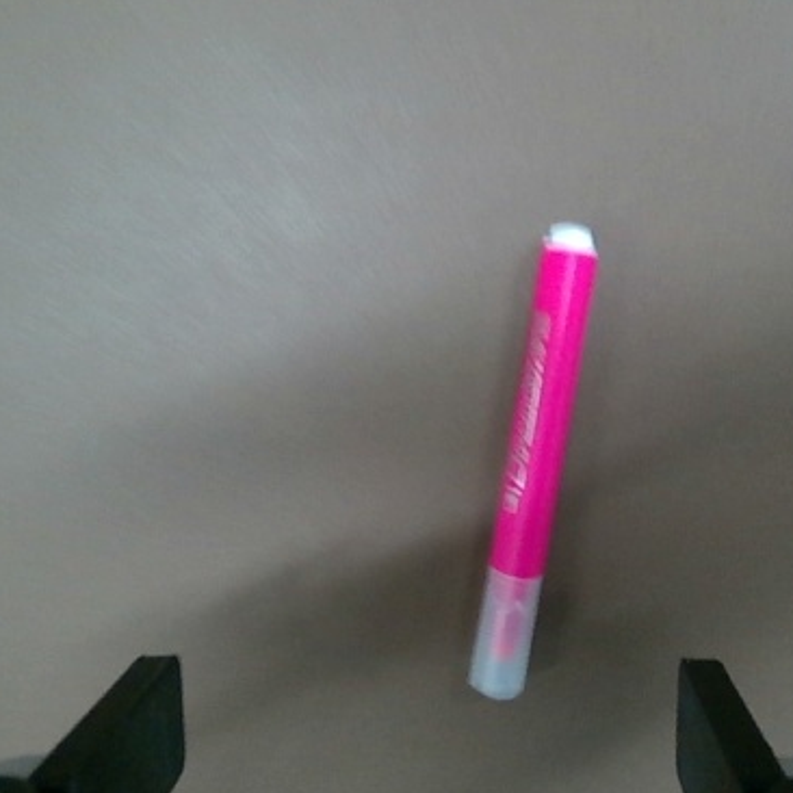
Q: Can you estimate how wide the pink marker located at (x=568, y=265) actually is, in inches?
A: 0.6
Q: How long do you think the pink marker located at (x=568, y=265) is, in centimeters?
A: 13.8
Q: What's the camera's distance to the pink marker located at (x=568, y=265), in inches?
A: 8.8
